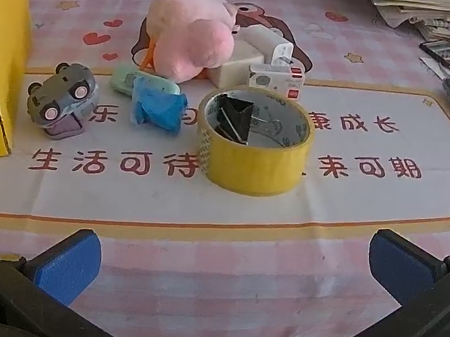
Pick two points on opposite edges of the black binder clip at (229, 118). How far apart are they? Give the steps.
True size ≈ 2.9 cm
Edge pixels: (216, 115), (251, 123)
Apparent size = √((251 - 216)² + (123 - 115)²) = 36 px
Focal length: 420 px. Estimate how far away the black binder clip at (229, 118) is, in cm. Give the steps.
Depth = focal length · true size / apparent size = 420 · 2.9 / 36 = 33.8 cm
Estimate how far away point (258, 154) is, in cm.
28.7
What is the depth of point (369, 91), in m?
0.45
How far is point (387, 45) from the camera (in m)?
0.56
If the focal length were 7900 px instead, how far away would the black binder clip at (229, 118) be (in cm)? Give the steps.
Depth = focal length · true size / apparent size = 7900 · 2.9 / 36 = 636.4 cm
